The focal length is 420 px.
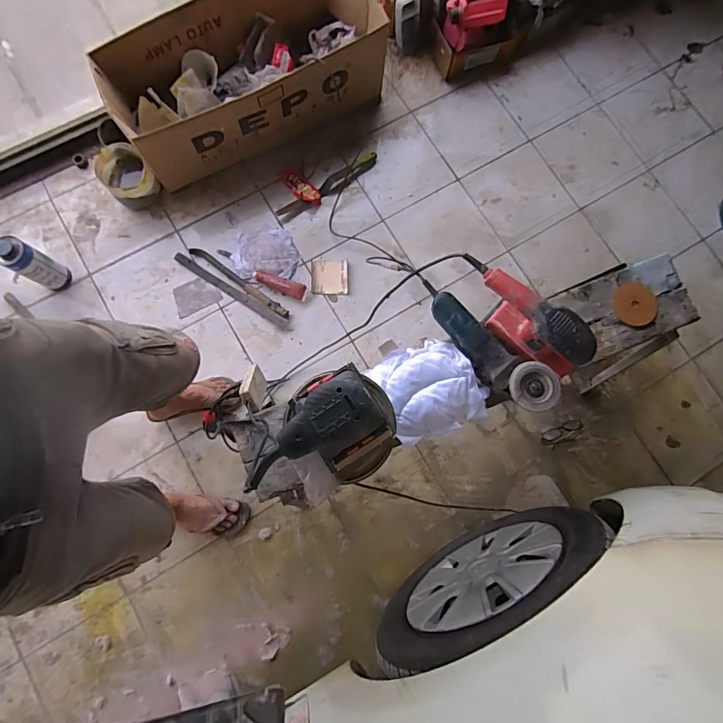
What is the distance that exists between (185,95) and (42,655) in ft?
5.498

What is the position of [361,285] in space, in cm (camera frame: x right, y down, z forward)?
(0.0, -25.5, 139.8)

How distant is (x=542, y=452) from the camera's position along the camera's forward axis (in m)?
1.317

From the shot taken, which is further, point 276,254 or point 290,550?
point 276,254

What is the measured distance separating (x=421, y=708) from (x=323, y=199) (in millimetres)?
1372

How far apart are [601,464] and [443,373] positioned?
2.825 feet

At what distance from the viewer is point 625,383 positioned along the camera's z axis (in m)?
1.393

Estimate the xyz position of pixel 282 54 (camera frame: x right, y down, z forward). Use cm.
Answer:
(-26.5, -103.3, 140.3)

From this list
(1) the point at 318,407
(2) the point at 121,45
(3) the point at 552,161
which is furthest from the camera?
(3) the point at 552,161

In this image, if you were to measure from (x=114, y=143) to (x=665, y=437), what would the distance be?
6.725ft

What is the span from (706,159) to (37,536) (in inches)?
85.80

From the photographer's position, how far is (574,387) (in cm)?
136.4

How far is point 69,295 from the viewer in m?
1.380

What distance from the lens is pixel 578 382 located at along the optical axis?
4.418 feet

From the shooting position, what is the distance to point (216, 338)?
1.351 meters

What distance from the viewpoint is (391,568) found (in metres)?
1.205

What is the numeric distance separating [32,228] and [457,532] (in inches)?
67.53

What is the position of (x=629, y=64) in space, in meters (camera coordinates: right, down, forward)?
(1.007, -1.117, 1.571)

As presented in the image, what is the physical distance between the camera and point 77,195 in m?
1.473

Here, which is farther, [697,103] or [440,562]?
[697,103]

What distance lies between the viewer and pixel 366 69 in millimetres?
1360

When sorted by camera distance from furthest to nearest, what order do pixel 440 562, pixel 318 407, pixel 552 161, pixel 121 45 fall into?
pixel 552 161 > pixel 121 45 > pixel 440 562 > pixel 318 407

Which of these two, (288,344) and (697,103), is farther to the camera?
(697,103)
